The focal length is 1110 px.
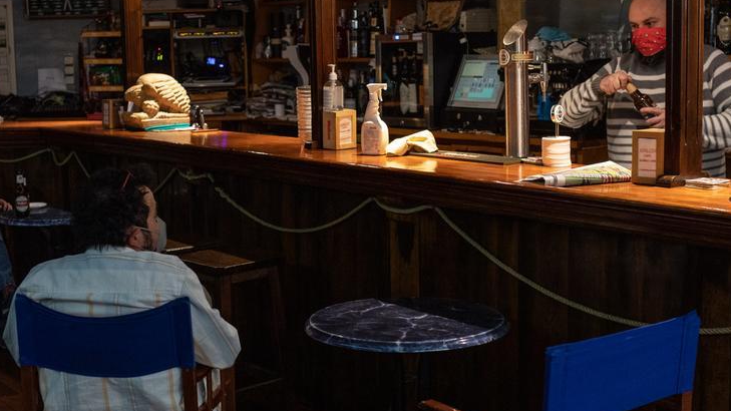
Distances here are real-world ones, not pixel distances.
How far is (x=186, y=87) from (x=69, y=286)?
603 cm

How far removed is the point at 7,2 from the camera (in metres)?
10.1

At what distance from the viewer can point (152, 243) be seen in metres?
3.46

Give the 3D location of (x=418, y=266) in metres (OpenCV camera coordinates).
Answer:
(0.19, 0.22, 4.05)

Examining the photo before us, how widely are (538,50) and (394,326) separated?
3.96 metres

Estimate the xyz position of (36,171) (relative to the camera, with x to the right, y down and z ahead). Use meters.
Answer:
(-2.07, -0.21, 6.90)

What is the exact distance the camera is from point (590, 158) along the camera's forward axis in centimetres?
662

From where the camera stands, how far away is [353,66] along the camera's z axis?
8.58 meters

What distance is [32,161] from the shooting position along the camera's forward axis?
22.6ft

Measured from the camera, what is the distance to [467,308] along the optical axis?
3420 mm

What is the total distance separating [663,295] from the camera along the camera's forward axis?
3.23 meters

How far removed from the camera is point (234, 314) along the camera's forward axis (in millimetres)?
5108

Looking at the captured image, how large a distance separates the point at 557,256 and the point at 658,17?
1.49m

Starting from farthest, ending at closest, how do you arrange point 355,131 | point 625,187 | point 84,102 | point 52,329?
point 84,102
point 355,131
point 625,187
point 52,329

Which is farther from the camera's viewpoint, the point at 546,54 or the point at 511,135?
the point at 546,54

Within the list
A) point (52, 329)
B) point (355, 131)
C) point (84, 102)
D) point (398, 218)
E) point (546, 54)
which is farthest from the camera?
point (84, 102)

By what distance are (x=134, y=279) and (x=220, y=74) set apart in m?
6.24

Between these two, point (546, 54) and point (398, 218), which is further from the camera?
point (546, 54)

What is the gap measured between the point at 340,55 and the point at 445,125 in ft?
4.91

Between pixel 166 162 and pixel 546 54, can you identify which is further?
pixel 546 54

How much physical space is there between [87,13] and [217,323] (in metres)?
7.69

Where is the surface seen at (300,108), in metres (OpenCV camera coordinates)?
(-0.31, -0.46, 5.28)

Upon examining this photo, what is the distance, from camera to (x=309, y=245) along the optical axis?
462 centimetres
